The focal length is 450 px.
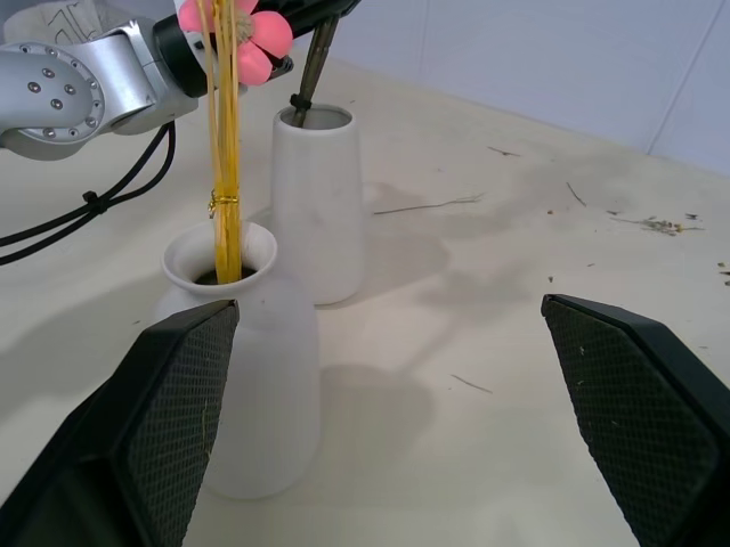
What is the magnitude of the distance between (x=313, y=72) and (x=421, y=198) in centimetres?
22.4

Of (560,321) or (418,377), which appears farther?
(418,377)

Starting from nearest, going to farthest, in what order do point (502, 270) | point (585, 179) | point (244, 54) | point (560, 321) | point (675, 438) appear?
point (675, 438) < point (560, 321) < point (244, 54) < point (502, 270) < point (585, 179)

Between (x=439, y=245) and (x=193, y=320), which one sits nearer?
(x=193, y=320)

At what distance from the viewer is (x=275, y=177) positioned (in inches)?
11.91

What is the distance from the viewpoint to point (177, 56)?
248 mm

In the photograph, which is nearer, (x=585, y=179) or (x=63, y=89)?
(x=63, y=89)

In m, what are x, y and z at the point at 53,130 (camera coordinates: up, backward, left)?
(0.074, -0.233, 0.159)

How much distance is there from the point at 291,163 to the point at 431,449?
0.631 ft

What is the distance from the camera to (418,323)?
13.28 inches

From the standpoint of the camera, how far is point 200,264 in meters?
0.193

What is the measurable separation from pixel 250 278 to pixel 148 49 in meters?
0.161

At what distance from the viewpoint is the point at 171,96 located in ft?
0.851

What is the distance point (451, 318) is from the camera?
342mm

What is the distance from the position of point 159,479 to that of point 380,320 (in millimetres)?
279

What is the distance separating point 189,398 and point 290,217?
0.240m

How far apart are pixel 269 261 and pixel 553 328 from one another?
11.3 cm

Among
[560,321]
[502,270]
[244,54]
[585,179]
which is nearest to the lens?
[560,321]

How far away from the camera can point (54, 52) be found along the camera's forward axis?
0.232 m

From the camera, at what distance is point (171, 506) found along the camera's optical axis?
0.219ft

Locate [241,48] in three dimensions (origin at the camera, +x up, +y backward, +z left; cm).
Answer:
(10.1, -20.1, 5.3)

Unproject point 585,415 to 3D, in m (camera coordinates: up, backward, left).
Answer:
(-0.027, -0.085, -0.043)

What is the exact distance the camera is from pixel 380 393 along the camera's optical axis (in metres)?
0.285
